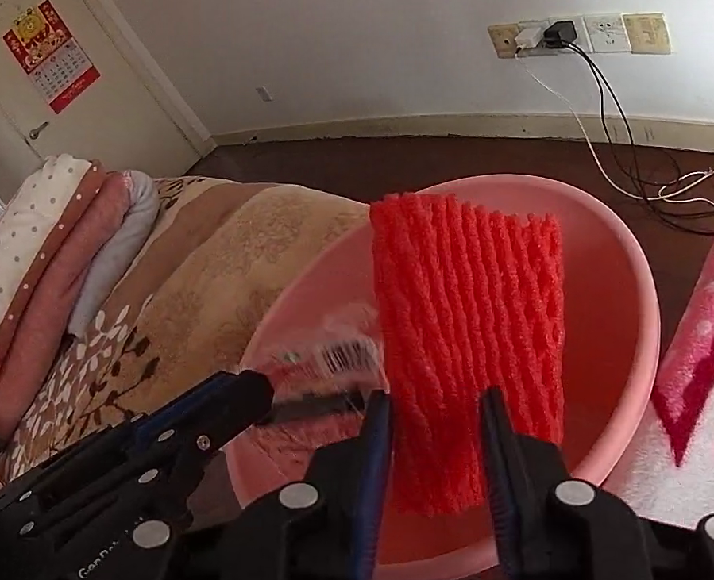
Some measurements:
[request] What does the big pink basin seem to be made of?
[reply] It seems to be made of plastic.
[request] For this image, is pixel (413, 220) less than 0.08 m away from the camera? Answer yes or no.
[reply] No.
[request] Please report the distance between the lens and the wall calendar @ (48, 53).
[reply] 2.217 m.
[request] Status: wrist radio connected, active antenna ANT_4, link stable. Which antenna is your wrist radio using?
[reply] The wrist radio is using ANT_4.
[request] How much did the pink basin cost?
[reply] I can't tell the basin's price from this photo.
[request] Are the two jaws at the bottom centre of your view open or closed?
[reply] They are open, with a gap between them.
